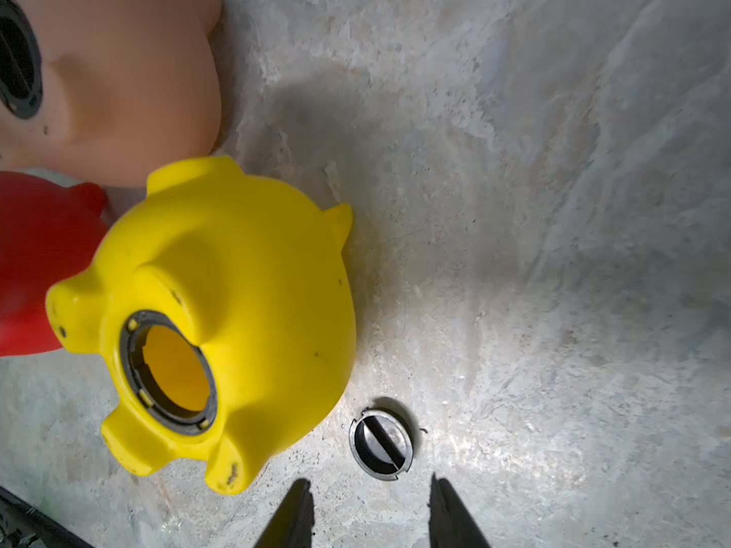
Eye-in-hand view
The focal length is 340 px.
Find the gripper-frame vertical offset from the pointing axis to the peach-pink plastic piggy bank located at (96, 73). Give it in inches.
For the arm to point straight at the peach-pink plastic piggy bank located at (96, 73), its up/down shift in the gripper's frame is 4.1 inches up.
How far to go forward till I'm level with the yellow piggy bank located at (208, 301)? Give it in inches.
Looking down the gripper's axis, the fingertips are behind the yellow piggy bank located at (208, 301) by 1.1 inches.
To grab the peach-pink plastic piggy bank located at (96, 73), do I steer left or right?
With respect to the fingers, the peach-pink plastic piggy bank located at (96, 73) is located on the left.
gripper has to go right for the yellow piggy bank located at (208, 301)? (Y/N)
N.
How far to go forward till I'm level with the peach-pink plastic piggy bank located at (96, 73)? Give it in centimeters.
To be level with the peach-pink plastic piggy bank located at (96, 73), the gripper must still advance 9.9 centimeters.
